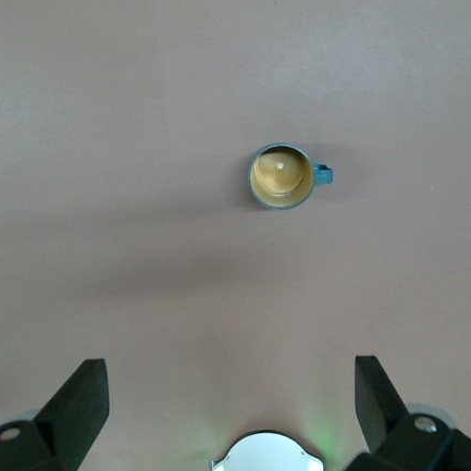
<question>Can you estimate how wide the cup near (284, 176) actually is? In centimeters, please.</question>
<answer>9.4 cm</answer>
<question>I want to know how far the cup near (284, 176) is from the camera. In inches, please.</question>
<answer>23.7 in</answer>
